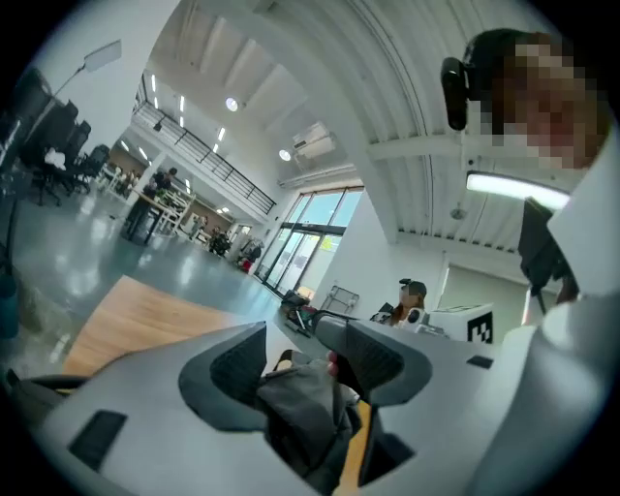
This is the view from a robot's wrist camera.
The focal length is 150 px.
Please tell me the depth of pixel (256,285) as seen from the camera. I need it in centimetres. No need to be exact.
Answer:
480 cm
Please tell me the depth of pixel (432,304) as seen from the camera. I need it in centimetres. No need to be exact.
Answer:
200 cm
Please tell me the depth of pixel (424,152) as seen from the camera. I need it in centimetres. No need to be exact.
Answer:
110 cm
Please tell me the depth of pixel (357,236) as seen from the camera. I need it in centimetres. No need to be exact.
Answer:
356 cm
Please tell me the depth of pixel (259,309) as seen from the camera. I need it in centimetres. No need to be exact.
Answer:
305 cm
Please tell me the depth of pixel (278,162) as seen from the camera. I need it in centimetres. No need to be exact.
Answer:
638 cm
